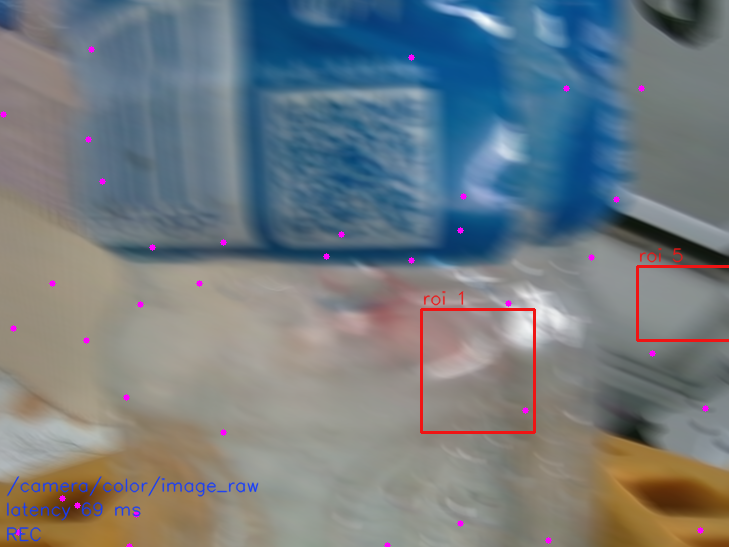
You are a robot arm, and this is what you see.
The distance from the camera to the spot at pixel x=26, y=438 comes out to 14.9 in.
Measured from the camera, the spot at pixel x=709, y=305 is 29.0 in away.
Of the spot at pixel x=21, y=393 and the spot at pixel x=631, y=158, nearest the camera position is the spot at pixel x=21, y=393.
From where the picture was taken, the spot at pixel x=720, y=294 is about 28.4 in away.
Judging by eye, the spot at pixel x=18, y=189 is 10.1 in from the camera.
